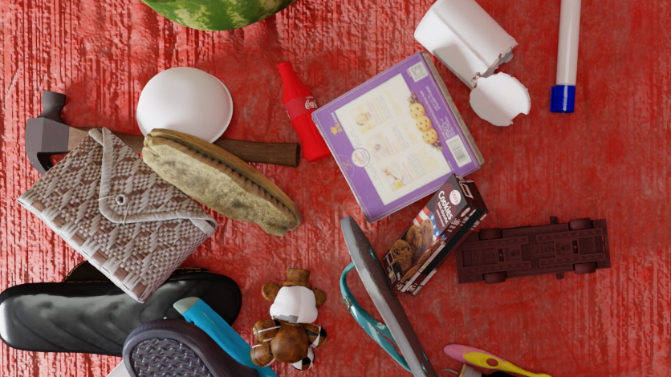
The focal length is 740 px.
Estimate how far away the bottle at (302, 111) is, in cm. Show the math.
Edges: (283, 62), (320, 160)
Actual size parallel to the image plane ≈ 12.3 cm
Size in the image = √((320 − 283)² + (160 − 62)²) = 105 px
Depth = focal length × actual size ÷ size in the image = 740 × 12.3 ÷ 105 = 86.7 cm
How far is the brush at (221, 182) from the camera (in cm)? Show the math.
Edges: (144, 138), (299, 224)
Actual size parallel to the image plane ≈ 20.3 cm
Size in the image = √((299 − 144)² + (224 − 138)²) = 177 px
Depth = focal length × actual size ÷ size in the image = 740 × 20.3 ÷ 177 = 84.9 cm
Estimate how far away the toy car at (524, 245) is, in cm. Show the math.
Edges: (456, 256), (608, 243)
Actual size parallel to the image plane ≈ 17.5 cm
Size in the image = √((608 − 456)² + (256 − 243)²) = 153 px
Depth = focal length × actual size ÷ size in the image = 740 × 17.5 ÷ 153 = 84.6 cm
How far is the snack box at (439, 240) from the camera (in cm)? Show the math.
Edges: (476, 186), (391, 284)
Actual size parallel to the image plane ≈ 14.5 cm
Size in the image = √((476 − 391)² + (284 − 186)²) = 130 px
Depth = focal length × actual size ÷ size in the image = 740 × 14.5 ÷ 130 = 82.5 cm
